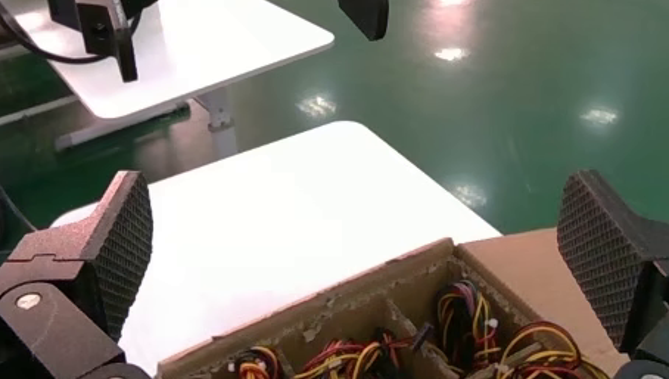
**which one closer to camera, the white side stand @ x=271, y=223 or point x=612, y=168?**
white side stand @ x=271, y=223

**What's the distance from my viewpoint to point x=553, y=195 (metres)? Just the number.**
1.998

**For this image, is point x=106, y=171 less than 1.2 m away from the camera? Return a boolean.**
False

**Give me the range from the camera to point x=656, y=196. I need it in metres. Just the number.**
1.982

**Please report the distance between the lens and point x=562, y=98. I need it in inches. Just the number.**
97.0

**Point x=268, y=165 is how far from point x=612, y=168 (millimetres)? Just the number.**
1458

